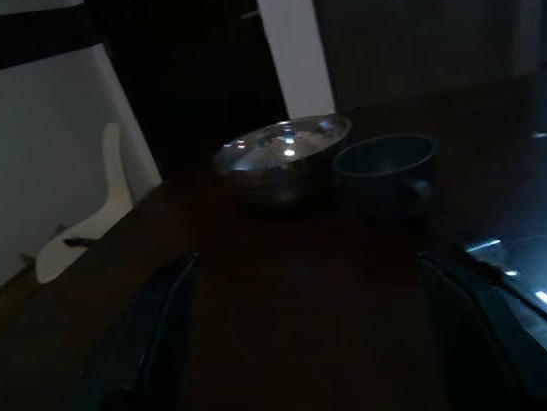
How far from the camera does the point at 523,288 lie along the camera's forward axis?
0.834 ft

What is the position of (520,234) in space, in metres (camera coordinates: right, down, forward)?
(0.184, 0.022, 0.303)

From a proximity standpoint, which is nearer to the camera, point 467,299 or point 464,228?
point 467,299

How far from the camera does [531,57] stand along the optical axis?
39.39 inches

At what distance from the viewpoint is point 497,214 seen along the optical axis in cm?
33.3

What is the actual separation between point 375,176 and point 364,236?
0.190 ft

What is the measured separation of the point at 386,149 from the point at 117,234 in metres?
0.373

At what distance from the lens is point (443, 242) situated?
31.7 centimetres

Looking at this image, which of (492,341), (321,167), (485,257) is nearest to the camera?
(492,341)

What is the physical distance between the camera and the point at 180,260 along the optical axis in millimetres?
98

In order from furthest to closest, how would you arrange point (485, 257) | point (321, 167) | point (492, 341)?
point (321, 167) → point (485, 257) → point (492, 341)

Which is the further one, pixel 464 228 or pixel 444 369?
pixel 464 228

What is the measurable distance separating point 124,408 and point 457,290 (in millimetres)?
70

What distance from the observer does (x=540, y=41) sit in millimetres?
982

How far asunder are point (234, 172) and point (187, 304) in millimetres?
338

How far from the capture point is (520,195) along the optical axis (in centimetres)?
34.8

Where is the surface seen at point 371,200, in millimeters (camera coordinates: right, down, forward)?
(84, -4, 349)

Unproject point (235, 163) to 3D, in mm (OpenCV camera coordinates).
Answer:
(-47, -52, 498)

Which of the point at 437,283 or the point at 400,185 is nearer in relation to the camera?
the point at 437,283

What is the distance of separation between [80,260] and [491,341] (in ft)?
1.733

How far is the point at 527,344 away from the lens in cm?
7.3

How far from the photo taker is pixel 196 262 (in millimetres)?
102

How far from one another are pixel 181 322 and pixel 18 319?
1.424 feet
